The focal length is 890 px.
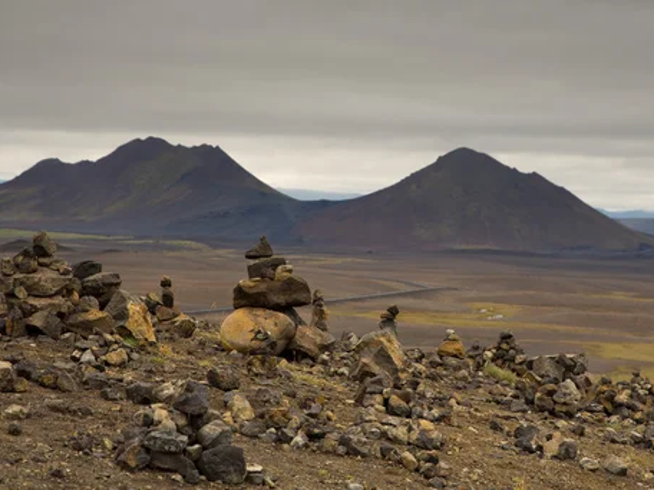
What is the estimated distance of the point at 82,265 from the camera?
928 inches

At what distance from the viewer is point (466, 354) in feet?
100

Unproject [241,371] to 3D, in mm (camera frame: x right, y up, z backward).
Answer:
(-1869, -2784, -19516)

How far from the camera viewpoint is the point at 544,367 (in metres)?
28.3

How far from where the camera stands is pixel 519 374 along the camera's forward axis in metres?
29.2

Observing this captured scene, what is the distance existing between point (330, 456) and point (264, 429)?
4.03 feet

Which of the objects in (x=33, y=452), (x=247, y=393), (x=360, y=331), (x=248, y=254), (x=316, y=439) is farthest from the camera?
(x=360, y=331)

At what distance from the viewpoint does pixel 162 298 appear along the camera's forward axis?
26.5 meters

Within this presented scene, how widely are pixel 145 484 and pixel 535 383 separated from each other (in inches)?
672

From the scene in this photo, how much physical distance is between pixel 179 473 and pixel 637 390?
21155mm

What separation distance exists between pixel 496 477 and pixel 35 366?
25.7ft

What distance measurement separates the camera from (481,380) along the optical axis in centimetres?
2613

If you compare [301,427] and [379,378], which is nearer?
[301,427]

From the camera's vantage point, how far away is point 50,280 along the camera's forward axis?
68.7 ft

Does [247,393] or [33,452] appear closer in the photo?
[33,452]

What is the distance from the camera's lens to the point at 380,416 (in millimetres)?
16587

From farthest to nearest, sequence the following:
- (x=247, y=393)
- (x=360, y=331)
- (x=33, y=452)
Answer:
1. (x=360, y=331)
2. (x=247, y=393)
3. (x=33, y=452)

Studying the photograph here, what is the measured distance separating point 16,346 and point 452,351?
51.0ft

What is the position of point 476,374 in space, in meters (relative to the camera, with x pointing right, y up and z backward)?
(4.63, -4.01, -27.27)

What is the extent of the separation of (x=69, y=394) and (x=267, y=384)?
4694 mm

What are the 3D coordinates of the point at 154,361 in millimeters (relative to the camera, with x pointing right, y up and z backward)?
(-3564, -2413, -18424)

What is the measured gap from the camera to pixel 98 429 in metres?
12.7

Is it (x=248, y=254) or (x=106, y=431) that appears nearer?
(x=106, y=431)
